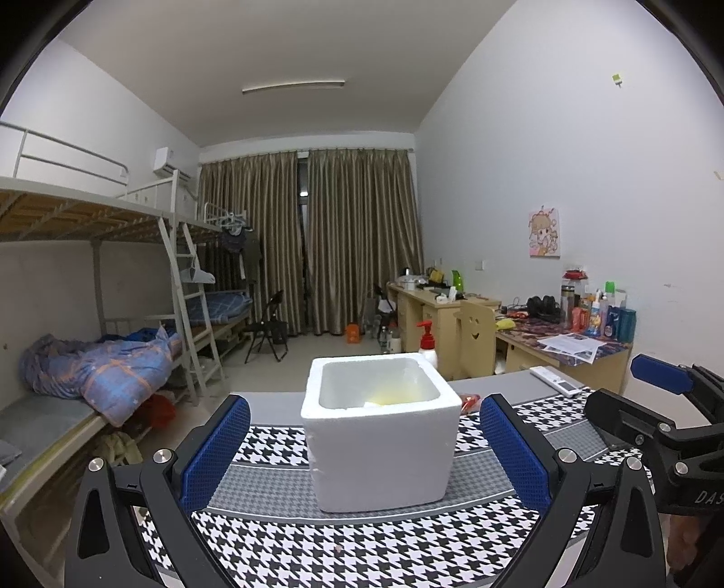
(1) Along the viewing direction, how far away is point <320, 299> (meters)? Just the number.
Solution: 3.924
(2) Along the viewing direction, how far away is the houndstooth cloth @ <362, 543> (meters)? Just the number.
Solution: 0.245
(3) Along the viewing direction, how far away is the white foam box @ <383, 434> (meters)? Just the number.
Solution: 0.271
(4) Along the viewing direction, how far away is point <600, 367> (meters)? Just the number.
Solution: 0.768
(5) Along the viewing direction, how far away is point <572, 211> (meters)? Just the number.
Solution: 1.144
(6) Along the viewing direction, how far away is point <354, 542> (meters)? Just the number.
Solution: 0.247
